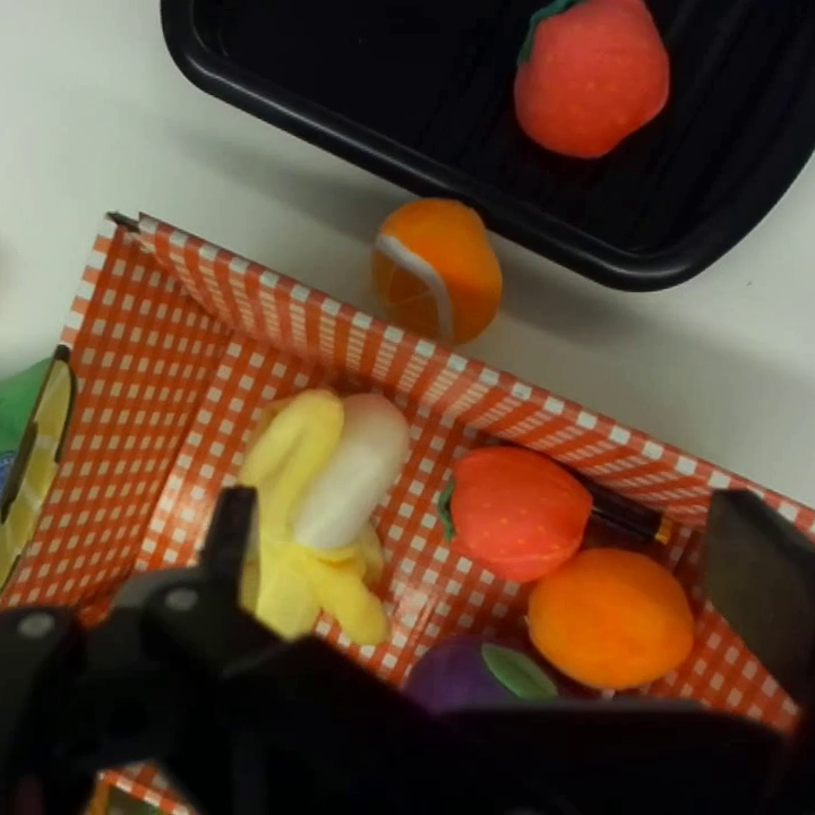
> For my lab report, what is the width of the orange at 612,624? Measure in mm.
~54mm
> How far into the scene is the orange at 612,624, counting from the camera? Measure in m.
~0.294m
